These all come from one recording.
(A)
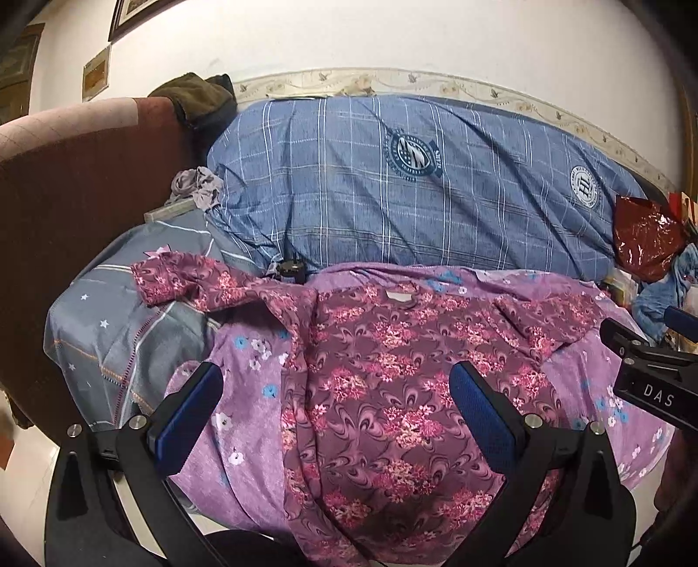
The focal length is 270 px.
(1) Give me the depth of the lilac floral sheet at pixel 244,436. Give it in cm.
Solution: 27.6 cm
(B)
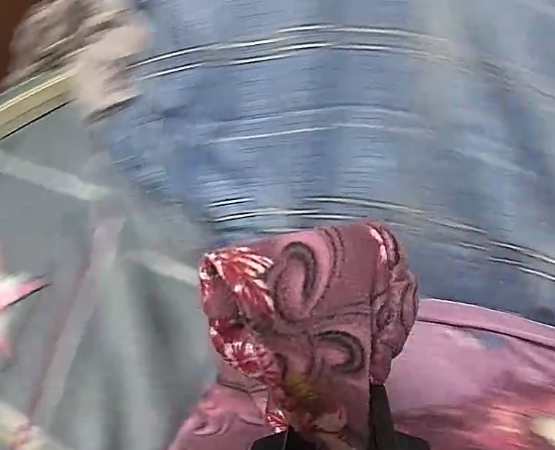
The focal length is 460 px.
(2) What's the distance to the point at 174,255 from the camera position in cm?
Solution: 39.0 cm
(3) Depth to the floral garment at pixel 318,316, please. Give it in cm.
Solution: 9.6 cm
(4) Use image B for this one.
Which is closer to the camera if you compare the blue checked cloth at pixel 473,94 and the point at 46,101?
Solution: The blue checked cloth at pixel 473,94
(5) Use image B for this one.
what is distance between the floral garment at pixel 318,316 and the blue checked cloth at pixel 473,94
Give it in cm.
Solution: 30.4 cm
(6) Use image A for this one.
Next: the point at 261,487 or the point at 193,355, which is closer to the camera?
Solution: The point at 261,487
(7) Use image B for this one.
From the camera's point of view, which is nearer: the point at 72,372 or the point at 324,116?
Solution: The point at 72,372
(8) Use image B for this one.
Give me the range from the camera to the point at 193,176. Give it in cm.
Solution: 41.2 cm
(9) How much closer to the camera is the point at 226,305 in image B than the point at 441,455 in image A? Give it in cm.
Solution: 14.9 cm
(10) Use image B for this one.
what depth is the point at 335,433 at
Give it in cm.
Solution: 9.0 cm
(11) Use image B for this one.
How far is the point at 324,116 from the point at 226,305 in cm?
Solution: 29.5 cm
